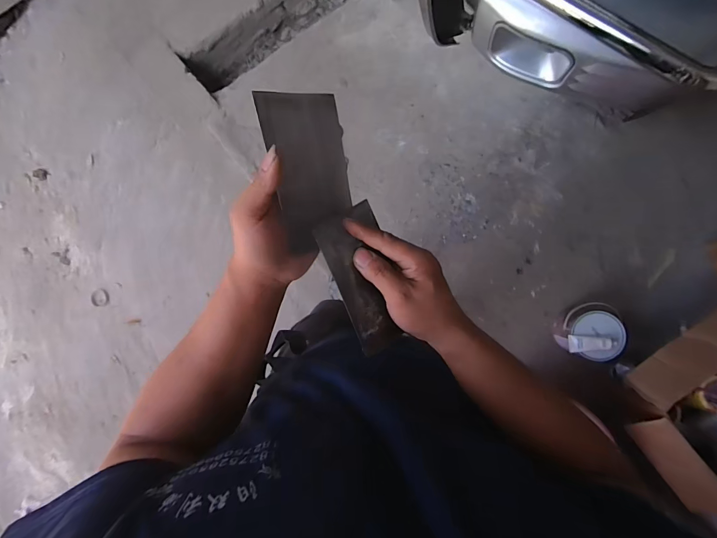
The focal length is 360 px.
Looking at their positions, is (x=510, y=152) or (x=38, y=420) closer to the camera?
(x=510, y=152)

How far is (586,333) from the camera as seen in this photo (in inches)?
48.64

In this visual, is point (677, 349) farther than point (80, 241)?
No

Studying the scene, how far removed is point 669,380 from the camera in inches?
41.12

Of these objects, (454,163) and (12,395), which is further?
(12,395)

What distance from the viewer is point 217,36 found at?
1.731 meters

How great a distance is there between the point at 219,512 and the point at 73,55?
2.530 metres

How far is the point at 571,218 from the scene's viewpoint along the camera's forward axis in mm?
1458

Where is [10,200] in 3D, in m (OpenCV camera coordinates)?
(-1.977, -0.390, 2.067)

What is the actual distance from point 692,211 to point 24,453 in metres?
3.265

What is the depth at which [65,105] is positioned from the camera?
6.437ft

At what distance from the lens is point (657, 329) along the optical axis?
56.87 inches

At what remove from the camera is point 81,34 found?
184.8 centimetres

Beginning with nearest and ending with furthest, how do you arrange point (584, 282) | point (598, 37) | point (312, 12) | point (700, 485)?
point (598, 37), point (700, 485), point (584, 282), point (312, 12)

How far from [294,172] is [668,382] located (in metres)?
1.257

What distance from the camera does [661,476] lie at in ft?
3.473

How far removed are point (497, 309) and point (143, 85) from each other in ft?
6.116

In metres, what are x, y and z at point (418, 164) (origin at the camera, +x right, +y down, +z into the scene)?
(0.247, -0.428, 1.486)

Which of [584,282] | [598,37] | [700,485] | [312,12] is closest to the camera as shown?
[598,37]

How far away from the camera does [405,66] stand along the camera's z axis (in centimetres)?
169.8

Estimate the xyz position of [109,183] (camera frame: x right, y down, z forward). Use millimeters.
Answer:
(-1253, -428, 1833)

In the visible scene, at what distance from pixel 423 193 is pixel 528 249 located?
0.474 metres

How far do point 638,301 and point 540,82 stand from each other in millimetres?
1089
